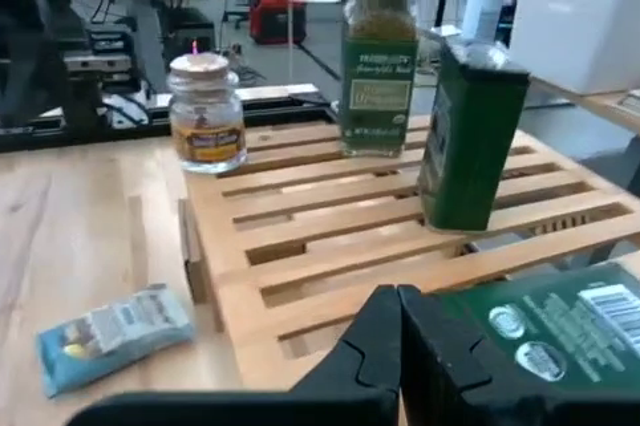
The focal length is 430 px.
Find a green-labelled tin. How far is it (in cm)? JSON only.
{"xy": [482, 85], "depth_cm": 18.3}
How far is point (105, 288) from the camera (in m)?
0.411
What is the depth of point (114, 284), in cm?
41.7
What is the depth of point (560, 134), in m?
2.610
